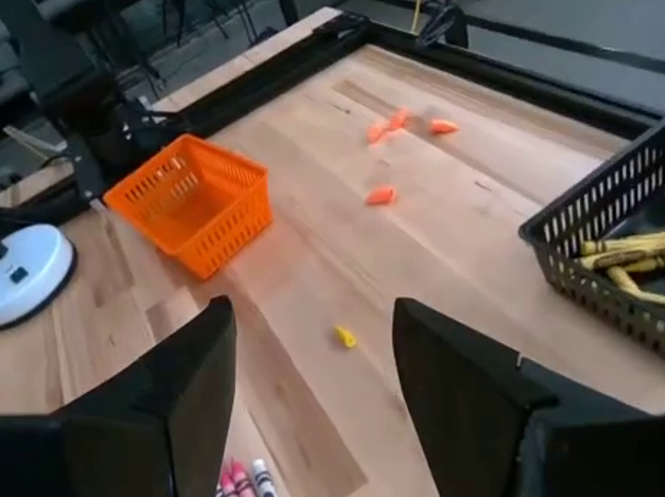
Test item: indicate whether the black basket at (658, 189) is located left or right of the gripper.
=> right
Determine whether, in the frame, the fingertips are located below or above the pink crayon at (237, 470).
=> above
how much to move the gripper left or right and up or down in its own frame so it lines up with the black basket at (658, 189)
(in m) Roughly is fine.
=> 0.25 m to the right and 0.03 m down
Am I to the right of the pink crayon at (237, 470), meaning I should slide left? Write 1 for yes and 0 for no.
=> 1
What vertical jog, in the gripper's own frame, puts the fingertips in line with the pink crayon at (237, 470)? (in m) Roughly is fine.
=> 0.18 m down
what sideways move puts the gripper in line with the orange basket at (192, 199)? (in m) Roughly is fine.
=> 0.10 m to the left
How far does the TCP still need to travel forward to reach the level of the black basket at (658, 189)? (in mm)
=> 219 mm
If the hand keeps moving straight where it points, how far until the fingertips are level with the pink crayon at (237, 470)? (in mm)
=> 126 mm
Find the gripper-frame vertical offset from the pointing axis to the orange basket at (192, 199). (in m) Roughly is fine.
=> 0.09 m down
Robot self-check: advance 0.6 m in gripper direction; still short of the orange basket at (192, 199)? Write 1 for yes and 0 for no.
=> 0
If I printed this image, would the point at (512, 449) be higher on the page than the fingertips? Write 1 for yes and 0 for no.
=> 0
